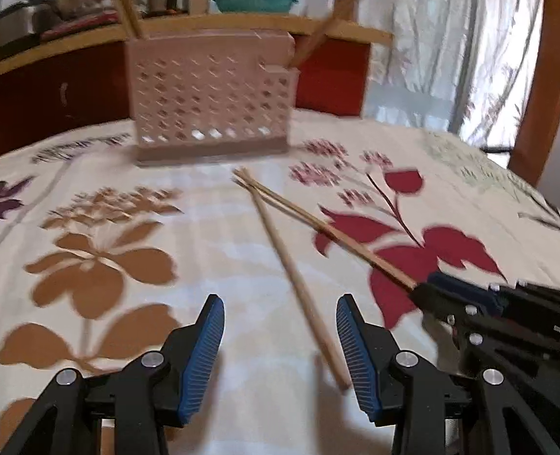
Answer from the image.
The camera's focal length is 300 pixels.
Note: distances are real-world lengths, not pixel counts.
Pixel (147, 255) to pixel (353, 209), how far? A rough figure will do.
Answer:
Just about 18 cm.
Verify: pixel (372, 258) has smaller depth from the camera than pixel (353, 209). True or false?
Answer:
true
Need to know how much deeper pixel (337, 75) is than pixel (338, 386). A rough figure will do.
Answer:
Estimated 48 cm.
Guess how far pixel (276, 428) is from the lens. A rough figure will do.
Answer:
Depth: 11 cm.
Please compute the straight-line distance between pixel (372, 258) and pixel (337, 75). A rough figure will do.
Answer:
Roughly 55 cm in a straight line.
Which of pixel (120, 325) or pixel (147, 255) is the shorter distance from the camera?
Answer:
The nearer one is pixel (120, 325).
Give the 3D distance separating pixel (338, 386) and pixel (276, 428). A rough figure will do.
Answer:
I get 4 cm.
